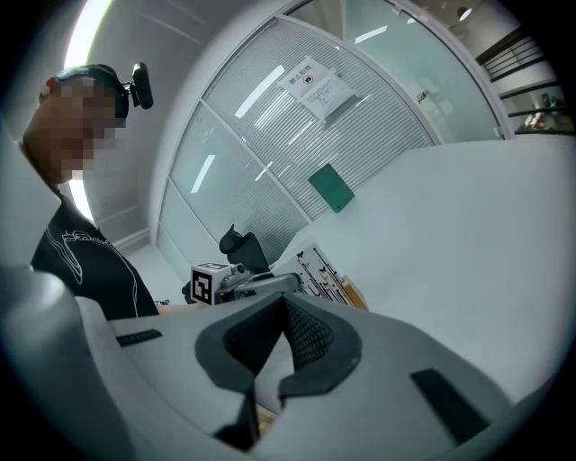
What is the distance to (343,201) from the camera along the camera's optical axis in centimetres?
73.7

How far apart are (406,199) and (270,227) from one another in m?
1.044

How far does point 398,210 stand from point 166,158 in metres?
2.452

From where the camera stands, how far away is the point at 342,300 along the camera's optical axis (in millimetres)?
180

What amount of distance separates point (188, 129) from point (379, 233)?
1934 millimetres

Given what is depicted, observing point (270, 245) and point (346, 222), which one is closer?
point (346, 222)

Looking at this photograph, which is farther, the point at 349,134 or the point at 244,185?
the point at 244,185

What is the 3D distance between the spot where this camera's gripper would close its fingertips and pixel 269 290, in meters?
0.101

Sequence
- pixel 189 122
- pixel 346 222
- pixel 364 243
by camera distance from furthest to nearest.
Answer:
pixel 189 122 > pixel 346 222 > pixel 364 243

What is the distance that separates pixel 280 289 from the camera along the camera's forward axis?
0.197 metres

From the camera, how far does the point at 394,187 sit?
448 mm

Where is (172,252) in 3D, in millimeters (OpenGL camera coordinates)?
(-2348, -521, -2286)

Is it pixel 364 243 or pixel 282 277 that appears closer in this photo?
pixel 282 277

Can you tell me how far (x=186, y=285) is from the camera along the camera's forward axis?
2.238 m

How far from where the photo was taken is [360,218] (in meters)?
0.492

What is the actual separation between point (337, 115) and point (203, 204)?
1.566m

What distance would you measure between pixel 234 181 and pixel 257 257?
0.728 meters

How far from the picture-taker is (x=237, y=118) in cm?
93.7

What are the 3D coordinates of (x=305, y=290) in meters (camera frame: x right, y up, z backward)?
(0.031, -0.100, -0.203)

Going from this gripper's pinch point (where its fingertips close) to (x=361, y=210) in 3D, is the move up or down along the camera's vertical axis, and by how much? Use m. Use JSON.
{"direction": "up", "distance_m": 0.127}

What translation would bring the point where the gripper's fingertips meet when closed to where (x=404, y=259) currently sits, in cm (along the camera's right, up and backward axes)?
(23.4, -0.9, -10.1)

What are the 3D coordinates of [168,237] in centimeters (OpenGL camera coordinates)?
(-224.6, -19.0, -210.9)

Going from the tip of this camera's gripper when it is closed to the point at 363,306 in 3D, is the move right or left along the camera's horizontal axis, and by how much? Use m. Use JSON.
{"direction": "right", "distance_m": 0.119}

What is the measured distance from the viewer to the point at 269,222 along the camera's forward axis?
4.007 feet

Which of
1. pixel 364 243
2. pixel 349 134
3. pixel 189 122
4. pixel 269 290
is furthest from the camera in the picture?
pixel 189 122

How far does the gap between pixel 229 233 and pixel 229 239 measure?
60 millimetres

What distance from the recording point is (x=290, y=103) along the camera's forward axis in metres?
0.777
